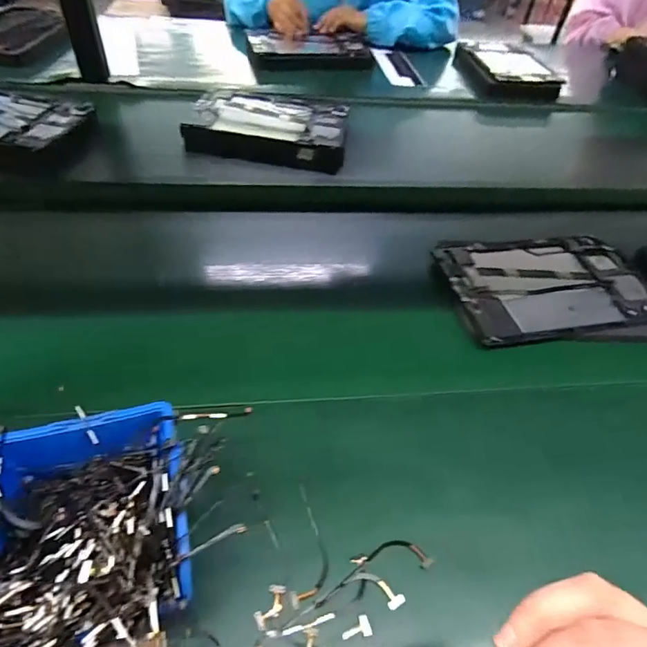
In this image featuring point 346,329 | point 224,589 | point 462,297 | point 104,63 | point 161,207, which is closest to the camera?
point 224,589

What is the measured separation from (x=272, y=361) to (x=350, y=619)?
0.28m

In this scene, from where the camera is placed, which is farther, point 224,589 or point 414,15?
point 414,15

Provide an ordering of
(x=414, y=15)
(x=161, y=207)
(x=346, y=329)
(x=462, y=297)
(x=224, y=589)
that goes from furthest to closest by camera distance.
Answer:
(x=414, y=15)
(x=161, y=207)
(x=346, y=329)
(x=462, y=297)
(x=224, y=589)

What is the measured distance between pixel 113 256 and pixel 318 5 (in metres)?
0.67

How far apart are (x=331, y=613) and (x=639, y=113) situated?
1.07 metres

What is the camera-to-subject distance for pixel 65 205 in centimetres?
72.9

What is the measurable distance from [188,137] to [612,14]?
1113mm

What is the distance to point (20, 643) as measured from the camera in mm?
224

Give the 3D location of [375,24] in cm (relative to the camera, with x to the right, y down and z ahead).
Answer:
(10.6, -60.8, 91.8)

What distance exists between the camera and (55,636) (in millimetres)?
230

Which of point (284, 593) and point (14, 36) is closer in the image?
point (284, 593)

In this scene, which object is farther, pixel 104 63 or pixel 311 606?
pixel 104 63

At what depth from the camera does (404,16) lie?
36.21 inches

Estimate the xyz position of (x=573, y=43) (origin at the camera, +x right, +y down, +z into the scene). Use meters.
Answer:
(0.647, -0.724, 1.169)

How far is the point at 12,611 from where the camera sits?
23.5cm

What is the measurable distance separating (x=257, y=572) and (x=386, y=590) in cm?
8.7

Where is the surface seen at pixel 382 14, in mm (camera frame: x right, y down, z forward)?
(120, -626, 913)

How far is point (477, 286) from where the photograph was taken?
49.8 centimetres

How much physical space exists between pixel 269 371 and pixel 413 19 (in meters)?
0.82

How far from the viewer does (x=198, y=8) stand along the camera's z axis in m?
2.28

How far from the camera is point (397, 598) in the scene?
30.0 centimetres

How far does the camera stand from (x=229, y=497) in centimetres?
33.1
